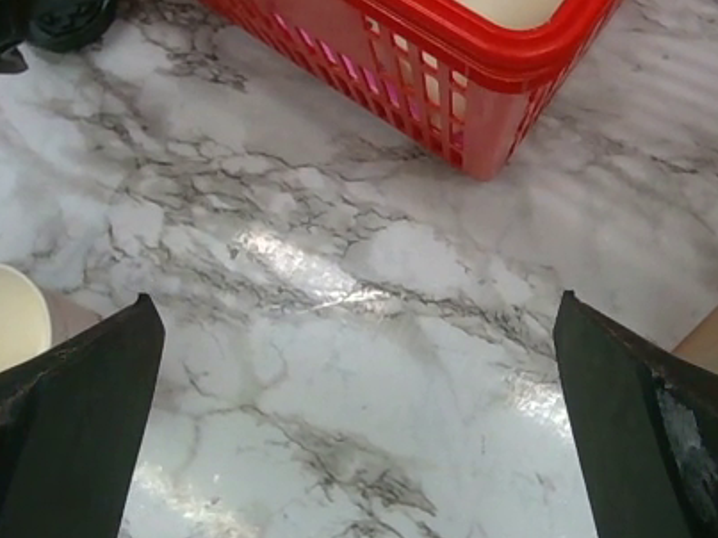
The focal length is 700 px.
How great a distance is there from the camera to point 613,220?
0.441 meters

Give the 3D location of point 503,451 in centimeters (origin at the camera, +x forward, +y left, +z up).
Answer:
(42.3, -8.7, -10.9)

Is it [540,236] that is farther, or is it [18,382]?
[540,236]

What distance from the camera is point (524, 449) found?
42.1cm

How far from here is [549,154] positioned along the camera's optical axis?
17.93 inches

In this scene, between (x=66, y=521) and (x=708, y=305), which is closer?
(x=66, y=521)

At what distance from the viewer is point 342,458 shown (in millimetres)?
436

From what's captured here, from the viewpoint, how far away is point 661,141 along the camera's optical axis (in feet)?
1.464

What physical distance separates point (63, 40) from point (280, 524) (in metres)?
0.376

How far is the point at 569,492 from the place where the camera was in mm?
413

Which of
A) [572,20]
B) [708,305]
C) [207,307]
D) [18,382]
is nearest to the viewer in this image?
[18,382]

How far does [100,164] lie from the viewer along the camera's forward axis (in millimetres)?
502

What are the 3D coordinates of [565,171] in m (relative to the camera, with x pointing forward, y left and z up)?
(0.452, -0.136, 0.064)

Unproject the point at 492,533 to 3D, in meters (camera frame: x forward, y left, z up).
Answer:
(0.415, -0.079, -0.154)

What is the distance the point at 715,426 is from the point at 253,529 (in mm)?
397

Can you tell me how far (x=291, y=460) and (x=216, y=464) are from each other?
0.048 m

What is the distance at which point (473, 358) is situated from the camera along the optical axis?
0.437 meters

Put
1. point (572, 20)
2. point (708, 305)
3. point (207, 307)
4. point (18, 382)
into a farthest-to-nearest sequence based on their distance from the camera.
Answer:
point (207, 307) → point (708, 305) → point (572, 20) → point (18, 382)

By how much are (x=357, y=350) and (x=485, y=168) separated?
0.139m

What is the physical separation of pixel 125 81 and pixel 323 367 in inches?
10.19

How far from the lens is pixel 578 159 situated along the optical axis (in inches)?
17.80

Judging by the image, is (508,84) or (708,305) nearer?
(508,84)

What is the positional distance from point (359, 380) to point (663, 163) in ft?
0.792
